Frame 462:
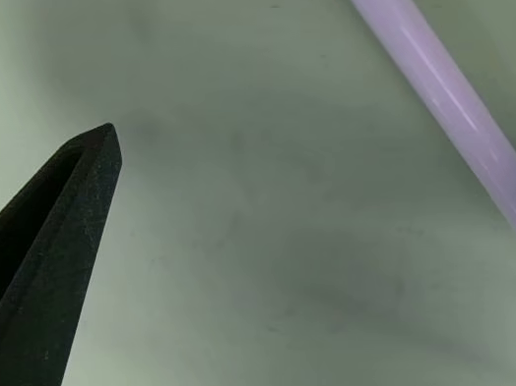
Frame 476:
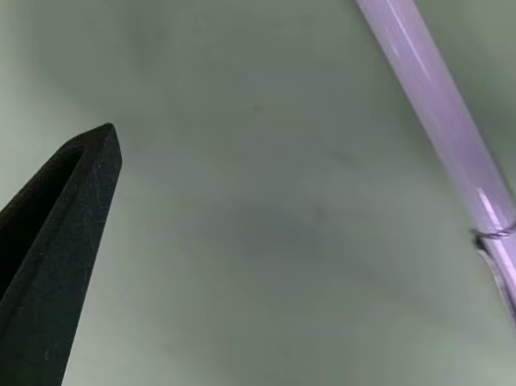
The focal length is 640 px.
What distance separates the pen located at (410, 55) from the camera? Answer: Looks like 123 mm.
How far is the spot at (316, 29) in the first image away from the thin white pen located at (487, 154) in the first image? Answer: About 43 mm apart.
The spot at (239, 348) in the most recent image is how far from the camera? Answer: About 162 mm.
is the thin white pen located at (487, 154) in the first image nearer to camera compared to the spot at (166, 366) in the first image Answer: yes
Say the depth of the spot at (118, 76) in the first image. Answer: About 138 mm from the camera.
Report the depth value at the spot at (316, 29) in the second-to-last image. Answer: Roughly 126 mm.
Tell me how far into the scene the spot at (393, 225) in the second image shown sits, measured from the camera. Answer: Around 142 mm.
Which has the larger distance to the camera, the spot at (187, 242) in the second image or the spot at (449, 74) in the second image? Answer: Probably the spot at (187, 242) in the second image.
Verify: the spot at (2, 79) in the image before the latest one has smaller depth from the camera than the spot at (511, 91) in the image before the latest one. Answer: no
